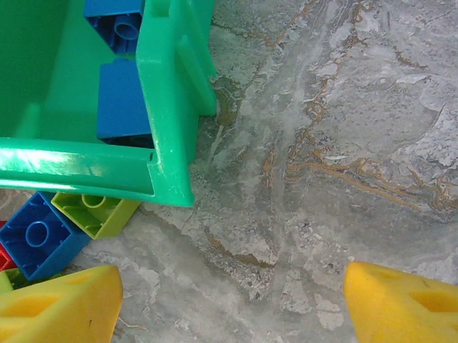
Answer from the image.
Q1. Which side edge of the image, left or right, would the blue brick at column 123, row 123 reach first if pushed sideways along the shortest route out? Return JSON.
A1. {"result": "left"}

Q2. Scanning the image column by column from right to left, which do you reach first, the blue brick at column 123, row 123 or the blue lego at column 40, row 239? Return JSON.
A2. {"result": "the blue brick"}

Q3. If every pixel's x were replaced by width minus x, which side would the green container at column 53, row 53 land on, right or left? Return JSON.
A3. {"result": "right"}

